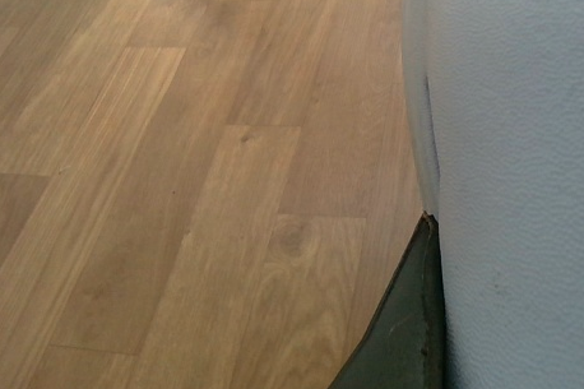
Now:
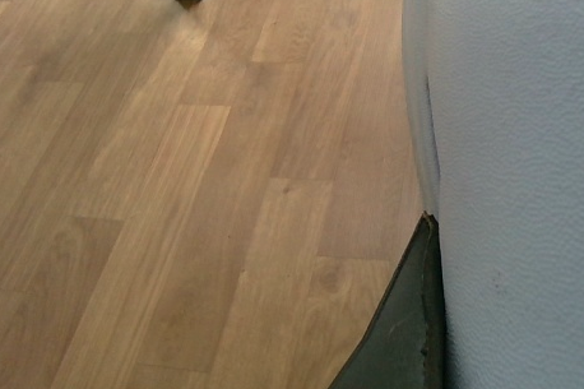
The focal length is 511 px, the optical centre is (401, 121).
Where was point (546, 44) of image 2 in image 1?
moved
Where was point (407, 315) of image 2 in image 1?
on the gripper
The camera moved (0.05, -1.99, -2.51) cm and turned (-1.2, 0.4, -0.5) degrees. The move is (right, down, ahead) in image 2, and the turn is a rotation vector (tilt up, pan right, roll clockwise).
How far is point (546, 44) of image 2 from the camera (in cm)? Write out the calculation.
Same point in image 1: it moved, so can't triangulate
Depth ≈ 6.5 cm
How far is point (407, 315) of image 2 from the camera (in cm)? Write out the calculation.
Same point in image 1: it moves with the camera, so can't triangulate
Depth ≈ 6.8 cm
